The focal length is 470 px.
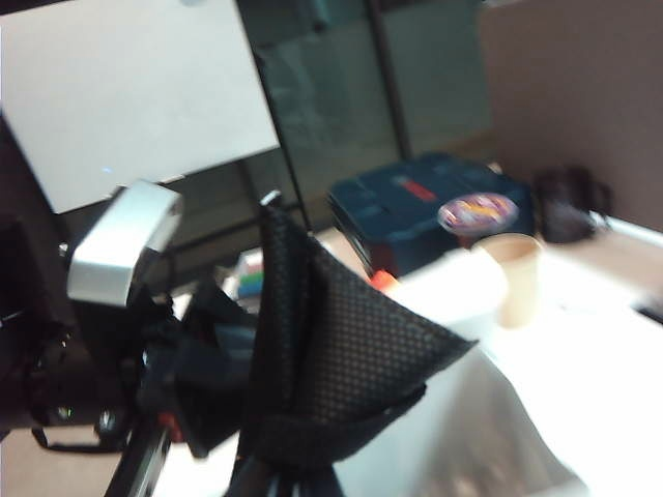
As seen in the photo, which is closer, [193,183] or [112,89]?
[112,89]

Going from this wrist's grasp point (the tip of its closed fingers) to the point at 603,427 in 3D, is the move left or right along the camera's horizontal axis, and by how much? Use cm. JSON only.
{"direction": "right", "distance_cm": 24.5}

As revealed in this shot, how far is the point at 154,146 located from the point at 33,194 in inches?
24.73

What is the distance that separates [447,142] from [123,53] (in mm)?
1982

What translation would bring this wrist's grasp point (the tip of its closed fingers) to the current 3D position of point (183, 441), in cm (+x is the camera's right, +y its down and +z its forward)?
(-6.8, 6.0, 14.1)

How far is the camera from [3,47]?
2156 millimetres

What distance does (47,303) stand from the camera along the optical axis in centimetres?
27.2

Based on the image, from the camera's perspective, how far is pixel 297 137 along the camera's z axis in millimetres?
2842

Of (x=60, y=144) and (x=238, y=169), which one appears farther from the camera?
(x=238, y=169)

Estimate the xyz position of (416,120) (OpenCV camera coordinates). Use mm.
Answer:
(514, -818, 3052)

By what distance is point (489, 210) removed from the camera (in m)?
0.619

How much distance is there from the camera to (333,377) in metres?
0.084

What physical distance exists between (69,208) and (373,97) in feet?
5.979

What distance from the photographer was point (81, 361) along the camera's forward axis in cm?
24.7

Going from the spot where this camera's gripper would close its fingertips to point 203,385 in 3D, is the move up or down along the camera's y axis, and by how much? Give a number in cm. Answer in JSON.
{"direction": "down", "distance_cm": 3.1}

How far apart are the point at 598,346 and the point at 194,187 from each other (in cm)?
248.6

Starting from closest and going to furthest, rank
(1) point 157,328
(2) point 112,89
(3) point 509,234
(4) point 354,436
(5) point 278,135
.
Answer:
(4) point 354,436
(1) point 157,328
(3) point 509,234
(2) point 112,89
(5) point 278,135

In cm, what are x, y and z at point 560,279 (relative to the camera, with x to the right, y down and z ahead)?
(30.3, 4.4, 64.2)

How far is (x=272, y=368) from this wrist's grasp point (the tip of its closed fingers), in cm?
1.6

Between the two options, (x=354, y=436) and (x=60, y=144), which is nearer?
(x=354, y=436)

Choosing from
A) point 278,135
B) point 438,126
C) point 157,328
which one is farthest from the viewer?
point 438,126

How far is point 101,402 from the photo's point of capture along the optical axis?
245 millimetres

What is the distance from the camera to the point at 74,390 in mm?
246

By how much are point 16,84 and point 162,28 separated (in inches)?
28.57

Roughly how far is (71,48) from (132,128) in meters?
0.434

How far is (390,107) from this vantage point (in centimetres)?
296.7

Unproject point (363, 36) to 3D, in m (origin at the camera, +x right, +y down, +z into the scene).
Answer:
(0.152, -1.249, 2.808)
